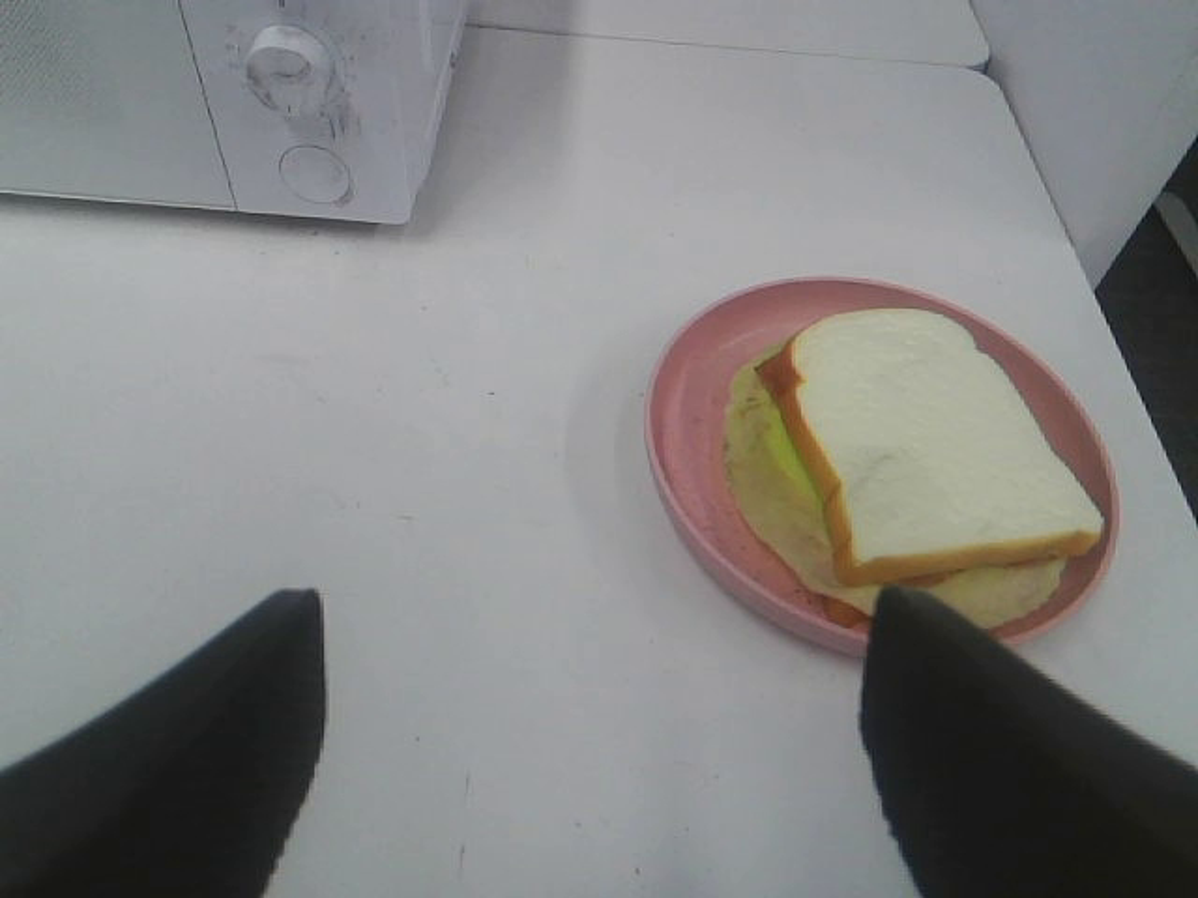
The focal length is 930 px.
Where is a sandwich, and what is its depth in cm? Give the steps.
Pixel: (888, 457)
Edges: (800, 334), (996, 626)
Size in the image = √((996 − 800)² + (626 − 334)²) = 352 px
True size ≈ 14.8 cm
Depth = focal length × true size / size in the image = 930 × 14.8 / 352 = 39.1 cm
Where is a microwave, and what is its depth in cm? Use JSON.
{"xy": [285, 107], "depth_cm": 43.9}
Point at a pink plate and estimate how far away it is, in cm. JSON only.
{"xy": [755, 318], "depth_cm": 47.9}
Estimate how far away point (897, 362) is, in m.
0.423
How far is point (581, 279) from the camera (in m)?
0.519
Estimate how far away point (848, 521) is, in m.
0.367
